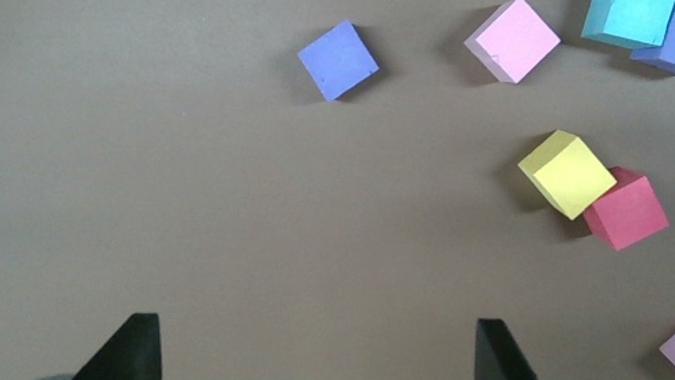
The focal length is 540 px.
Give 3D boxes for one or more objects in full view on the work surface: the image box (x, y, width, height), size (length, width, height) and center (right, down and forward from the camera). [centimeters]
yellow cube: [518, 130, 99, 89], [7.4, 6.4, 6.2], [23.6, -2.0, 56.5] cm

